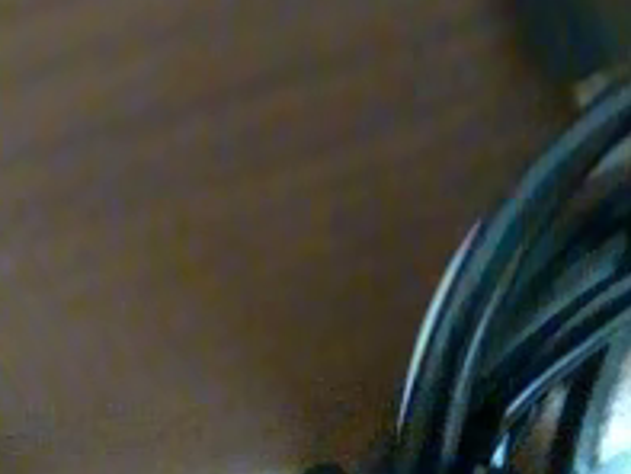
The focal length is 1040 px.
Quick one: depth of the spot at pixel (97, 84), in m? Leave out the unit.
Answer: 0.098
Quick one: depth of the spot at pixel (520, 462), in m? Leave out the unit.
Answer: 0.101
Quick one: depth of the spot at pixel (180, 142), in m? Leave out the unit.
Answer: 0.099
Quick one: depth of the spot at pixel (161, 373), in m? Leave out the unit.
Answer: 0.104
